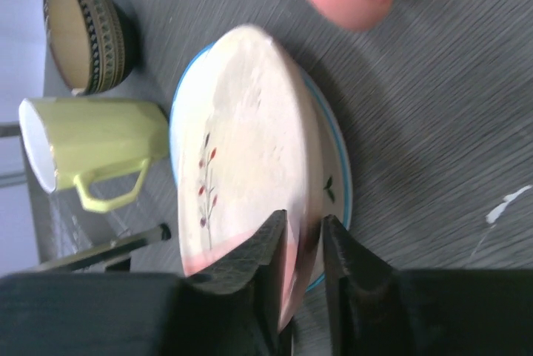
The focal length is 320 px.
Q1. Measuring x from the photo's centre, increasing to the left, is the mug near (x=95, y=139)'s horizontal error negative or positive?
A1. Positive.

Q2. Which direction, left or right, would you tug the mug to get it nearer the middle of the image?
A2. Right.

